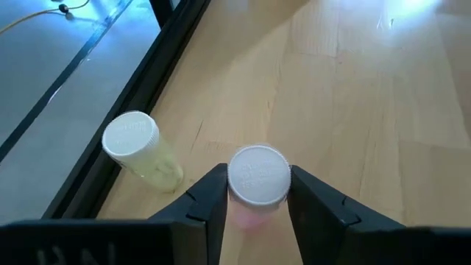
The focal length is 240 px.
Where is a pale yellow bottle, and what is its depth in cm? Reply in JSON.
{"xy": [140, 143], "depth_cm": 11.5}
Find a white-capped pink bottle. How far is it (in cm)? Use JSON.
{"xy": [257, 177], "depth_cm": 9.7}
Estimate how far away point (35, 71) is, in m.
1.598
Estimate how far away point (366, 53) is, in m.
0.219
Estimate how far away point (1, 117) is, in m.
1.396
